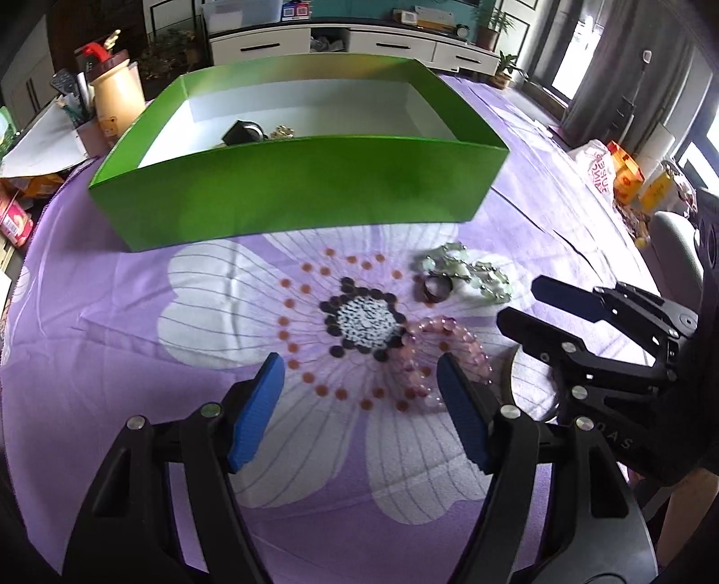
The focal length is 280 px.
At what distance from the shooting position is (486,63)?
4.708 ft

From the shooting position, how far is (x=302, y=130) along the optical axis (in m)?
0.248

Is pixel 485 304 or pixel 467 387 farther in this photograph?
pixel 485 304

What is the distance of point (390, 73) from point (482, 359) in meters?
0.309

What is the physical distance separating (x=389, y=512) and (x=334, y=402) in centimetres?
6.9

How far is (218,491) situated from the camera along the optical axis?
0.141ft

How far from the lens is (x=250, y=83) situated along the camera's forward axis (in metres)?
0.232

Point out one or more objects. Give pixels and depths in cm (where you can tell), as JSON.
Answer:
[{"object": "red lid", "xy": [107, 66]}, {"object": "black watch", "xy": [242, 131], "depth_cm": 15.9}, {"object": "brown ring", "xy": [434, 289]}, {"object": "pale green bead bracelet", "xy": [471, 272]}, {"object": "green box", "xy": [296, 188], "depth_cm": 15.0}, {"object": "pink bead bracelet", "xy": [470, 347]}]

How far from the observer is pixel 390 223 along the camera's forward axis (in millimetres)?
194

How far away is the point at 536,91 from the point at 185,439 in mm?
3082

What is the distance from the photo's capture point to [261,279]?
0.164 m

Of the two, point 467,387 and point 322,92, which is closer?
point 467,387

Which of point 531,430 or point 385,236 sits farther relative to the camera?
point 385,236

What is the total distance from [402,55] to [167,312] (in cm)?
198.8

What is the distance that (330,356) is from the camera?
0.146m

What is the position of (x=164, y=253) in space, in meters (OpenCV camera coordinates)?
(-0.142, -0.023, 0.165)

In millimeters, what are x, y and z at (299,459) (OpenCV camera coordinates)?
(-30, 88, 117)

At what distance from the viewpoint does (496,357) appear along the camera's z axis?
154mm
